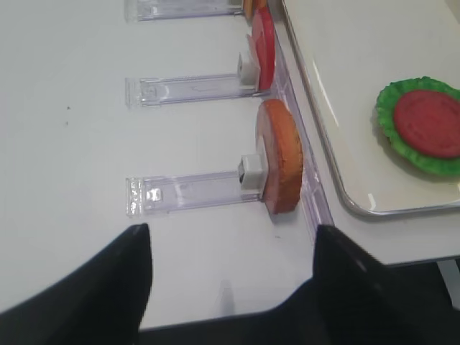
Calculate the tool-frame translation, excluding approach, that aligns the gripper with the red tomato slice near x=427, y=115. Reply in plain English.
Move 7.9 inches to the right and 0.9 inches down.
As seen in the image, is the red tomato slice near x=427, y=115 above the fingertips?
Yes.
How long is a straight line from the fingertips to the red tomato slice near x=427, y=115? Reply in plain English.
12.5 inches, roughly.
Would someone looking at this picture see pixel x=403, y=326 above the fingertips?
No.
